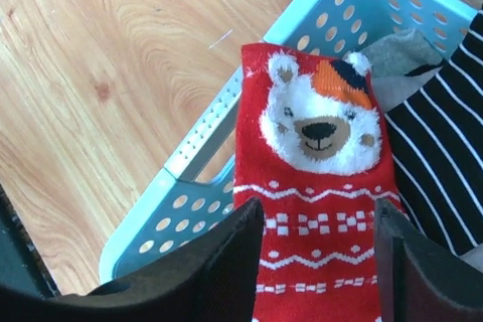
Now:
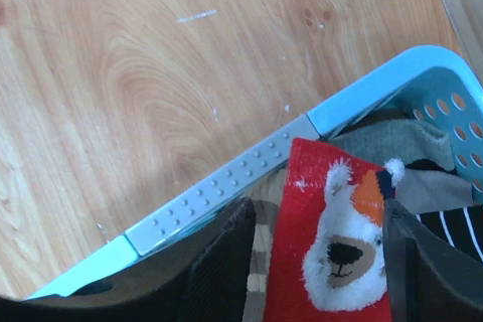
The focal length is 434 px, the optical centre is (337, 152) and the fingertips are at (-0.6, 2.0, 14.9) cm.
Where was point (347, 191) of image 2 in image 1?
[305, 80]
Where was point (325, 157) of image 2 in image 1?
[265, 51]
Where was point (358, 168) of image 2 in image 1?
[308, 60]
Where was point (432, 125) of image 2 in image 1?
[401, 29]
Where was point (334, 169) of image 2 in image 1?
[274, 57]
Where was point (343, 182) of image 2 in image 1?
[290, 67]
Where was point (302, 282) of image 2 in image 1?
[263, 139]
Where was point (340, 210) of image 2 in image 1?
[303, 97]
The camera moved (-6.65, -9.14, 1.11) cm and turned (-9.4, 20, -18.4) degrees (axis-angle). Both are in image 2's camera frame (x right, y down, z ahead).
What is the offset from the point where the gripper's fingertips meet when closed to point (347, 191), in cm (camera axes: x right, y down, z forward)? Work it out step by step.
In image 1: (305, 80)
Lens distortion: small
Without the rotation = (305, 80) rotated by (9.4, -20, 18.4) degrees = (180, -39)
Shift in y = -39 - 191 = -230 px
Pixels from centre = -39 - 152 = -191 px
Depth = (focal length × move down - pixels from centre × move ahead) / shift = (434 × (-9.14) - (-191) × 1.11) / (-230) = (-3966.76 - (-212.01)) / (-230) = -3754.75 / (-230) = 16.3 cm
Right of the camera = (x - centre x) × depth / focal length = (347 - 337) × 16.3 / 434 = 0.4 cm
Down from the camera = (y - centre y) × depth / focal length = (191 - 152) × 16.3 / 434 = 1.5 cm
From the fingertips = (right, down, depth) - fingertips = (0.4, 1.5, 16.3) - (-0.6, 2.0, 14.9) = (1.0, -0.5, 1.4) cm
Would closing now pinch that exact spot? maybe
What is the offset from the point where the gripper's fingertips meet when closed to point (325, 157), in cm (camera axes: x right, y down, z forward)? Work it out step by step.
In image 1: (265, 51)
Lens distortion: small
Without the rotation = (265, 51) rotated by (9.4, -20, 18.4) degrees = (142, -93)
Shift in y = -93 - 157 = -250 px
Pixels from centre = -93 - 152 = -245 px
Depth = (focal length × move down - pixels from centre × move ahead) / shift = (434 × (-9.14) - (-245) × 1.11) / (-250) = (-3966.76 - (-271.95)) / (-250) = -3694.81 / (-250) = 14.8 cm
Right of the camera = (x - centre x) × depth / focal length = (325 - 337) × 14.8 / 434 = -0.4 cm
Down from the camera = (y - centre y) × depth / focal length = (157 - 152) × 14.8 / 434 = 0.2 cm
From the fingertips = (right, down, depth) - fingertips = (-0.4, 0.2, 14.8) - (-0.6, 2.0, 14.9) = (0.2, -1.8, -0.1) cm
Would closing now pinch that exact spot? maybe
